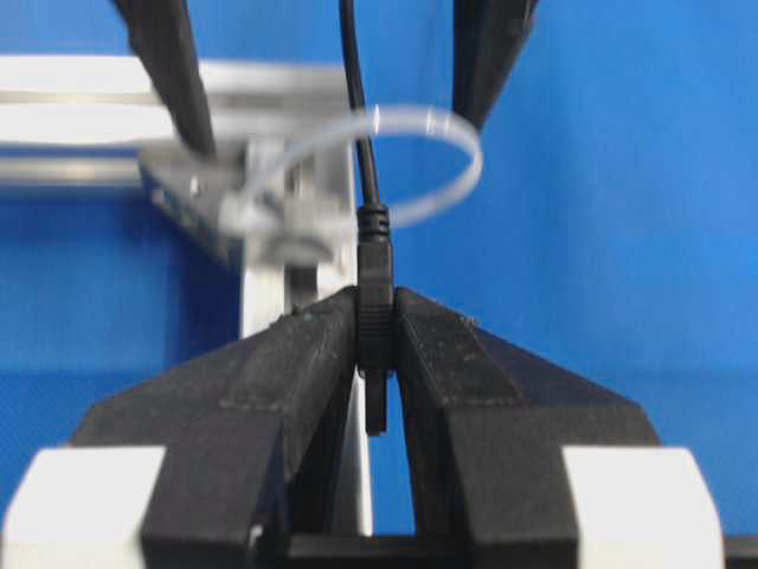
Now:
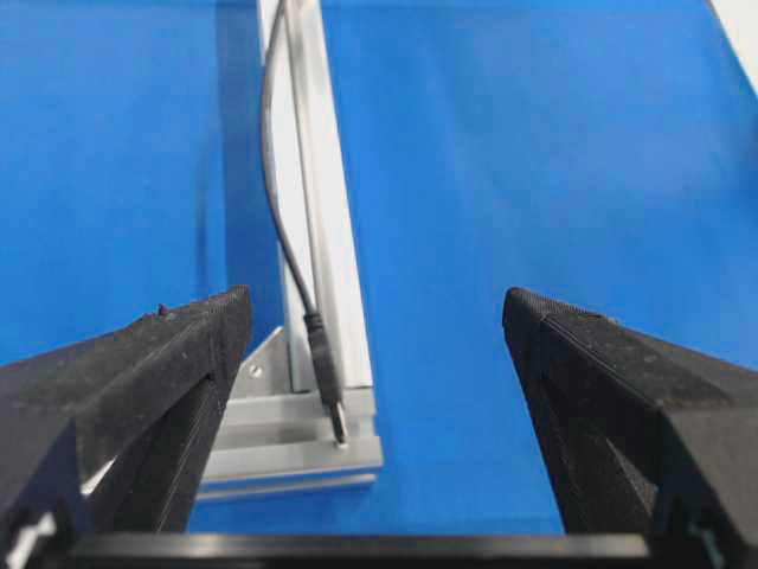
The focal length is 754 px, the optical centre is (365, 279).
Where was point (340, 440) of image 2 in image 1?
out of view
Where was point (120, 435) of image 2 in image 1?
on the gripper
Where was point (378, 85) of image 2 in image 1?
out of view
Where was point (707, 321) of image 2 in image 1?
out of view
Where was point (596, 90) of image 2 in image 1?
out of view
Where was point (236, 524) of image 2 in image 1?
out of view
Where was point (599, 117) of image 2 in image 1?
out of view
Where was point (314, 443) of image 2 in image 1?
out of view
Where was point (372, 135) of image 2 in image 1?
out of view
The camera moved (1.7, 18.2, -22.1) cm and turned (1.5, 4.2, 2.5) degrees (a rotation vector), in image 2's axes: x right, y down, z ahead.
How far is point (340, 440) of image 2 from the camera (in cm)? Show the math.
In image 1: out of view, so can't triangulate
Depth ≈ 27.2 cm
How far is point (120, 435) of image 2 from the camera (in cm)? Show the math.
In image 1: it moves with the camera, so can't triangulate
Depth ≈ 9.3 cm
